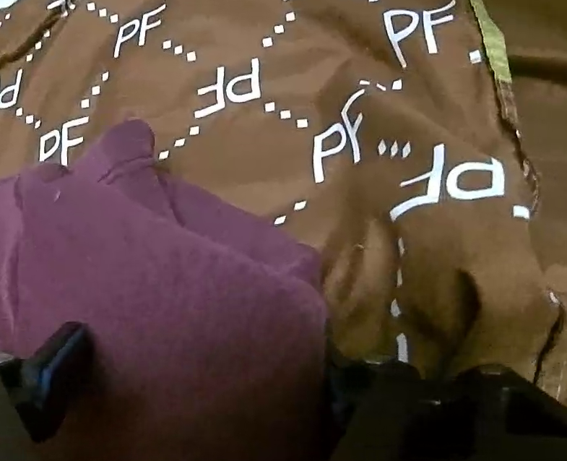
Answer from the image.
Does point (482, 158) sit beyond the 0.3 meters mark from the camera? no
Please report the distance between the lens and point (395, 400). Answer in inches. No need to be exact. 3 inches
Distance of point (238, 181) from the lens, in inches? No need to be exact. 9 inches
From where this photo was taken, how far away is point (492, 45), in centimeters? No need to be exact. 18 centimeters
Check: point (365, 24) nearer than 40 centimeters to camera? yes
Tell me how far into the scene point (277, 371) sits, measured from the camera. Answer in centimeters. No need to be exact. 11 centimeters
